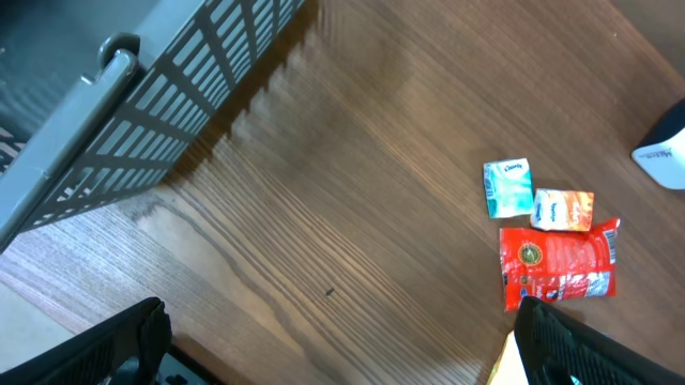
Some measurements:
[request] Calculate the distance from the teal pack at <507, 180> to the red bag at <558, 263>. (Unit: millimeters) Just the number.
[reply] 129
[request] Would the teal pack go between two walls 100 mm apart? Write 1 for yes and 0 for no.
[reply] 1
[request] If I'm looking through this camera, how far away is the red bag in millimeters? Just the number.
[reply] 446
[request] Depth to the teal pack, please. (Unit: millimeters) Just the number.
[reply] 438
